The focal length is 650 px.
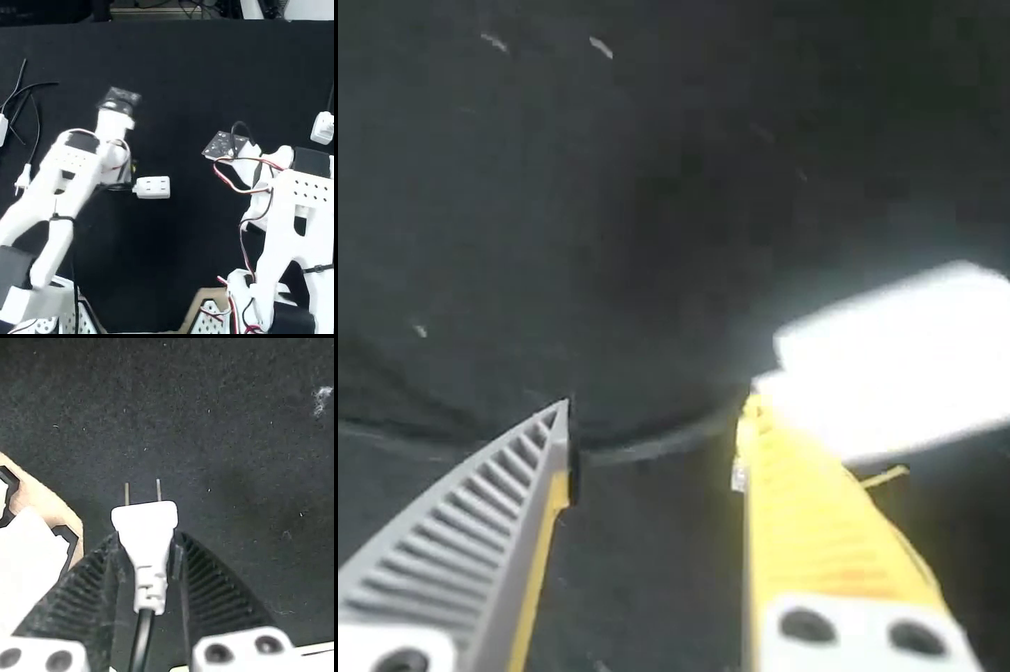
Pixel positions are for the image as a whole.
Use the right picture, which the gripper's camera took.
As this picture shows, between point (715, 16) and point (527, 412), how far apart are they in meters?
0.10

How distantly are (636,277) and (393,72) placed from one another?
0.236 ft

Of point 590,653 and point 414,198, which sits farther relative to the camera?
point 590,653

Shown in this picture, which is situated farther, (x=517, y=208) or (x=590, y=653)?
(x=590, y=653)

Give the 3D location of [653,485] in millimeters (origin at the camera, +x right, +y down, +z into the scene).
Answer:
(-5, 38, 165)

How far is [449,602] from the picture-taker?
0.251 feet

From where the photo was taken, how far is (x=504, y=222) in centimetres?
15.1

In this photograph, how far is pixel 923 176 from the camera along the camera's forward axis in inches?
6.11

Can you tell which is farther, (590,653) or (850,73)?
(590,653)

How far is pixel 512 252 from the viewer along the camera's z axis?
15.2 centimetres

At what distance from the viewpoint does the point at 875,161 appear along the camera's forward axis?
0.15m

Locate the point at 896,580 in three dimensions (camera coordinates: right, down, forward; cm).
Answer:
(2.8, 3.1, 8.4)

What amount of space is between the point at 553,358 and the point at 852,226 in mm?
78

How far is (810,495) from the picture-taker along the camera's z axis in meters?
0.10

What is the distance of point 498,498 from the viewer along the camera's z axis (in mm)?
95

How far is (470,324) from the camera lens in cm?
15.5

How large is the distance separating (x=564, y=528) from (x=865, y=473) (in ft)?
0.25
